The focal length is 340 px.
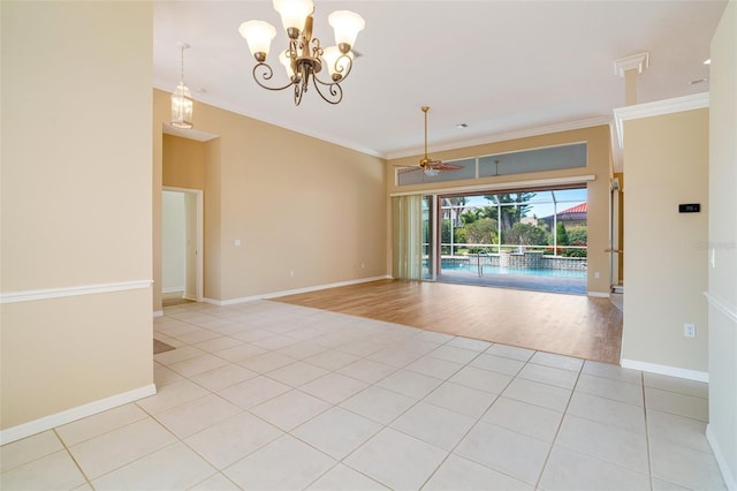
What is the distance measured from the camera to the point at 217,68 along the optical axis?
4465 millimetres

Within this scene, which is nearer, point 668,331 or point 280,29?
point 668,331

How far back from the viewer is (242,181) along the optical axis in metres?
5.98

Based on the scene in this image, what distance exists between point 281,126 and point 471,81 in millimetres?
3596

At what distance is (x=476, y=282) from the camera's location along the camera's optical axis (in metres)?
8.53

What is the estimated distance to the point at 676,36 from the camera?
361cm

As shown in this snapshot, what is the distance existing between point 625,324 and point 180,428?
12.1 feet

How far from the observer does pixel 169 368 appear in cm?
309

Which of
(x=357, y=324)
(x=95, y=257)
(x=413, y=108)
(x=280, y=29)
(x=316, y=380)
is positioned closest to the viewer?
(x=95, y=257)

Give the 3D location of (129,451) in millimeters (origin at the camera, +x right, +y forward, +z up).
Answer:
(-1329, 1896, -1144)

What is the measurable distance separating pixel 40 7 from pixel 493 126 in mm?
6596

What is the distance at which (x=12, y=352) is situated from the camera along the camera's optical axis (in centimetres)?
200

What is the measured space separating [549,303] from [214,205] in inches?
238

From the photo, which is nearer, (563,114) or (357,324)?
(357,324)

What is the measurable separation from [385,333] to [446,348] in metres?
0.83

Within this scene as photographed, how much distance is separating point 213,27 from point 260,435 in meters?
3.84

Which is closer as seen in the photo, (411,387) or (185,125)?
(411,387)

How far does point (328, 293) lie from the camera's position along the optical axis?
23.0 ft

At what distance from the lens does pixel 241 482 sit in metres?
1.64

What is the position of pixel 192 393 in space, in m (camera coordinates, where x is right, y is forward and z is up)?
(-1.34, 2.60, -1.13)

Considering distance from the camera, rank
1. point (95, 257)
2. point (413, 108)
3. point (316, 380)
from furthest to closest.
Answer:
1. point (413, 108)
2. point (316, 380)
3. point (95, 257)

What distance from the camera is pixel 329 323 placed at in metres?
4.63

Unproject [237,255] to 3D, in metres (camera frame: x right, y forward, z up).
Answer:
(-2.29, 5.96, -0.17)
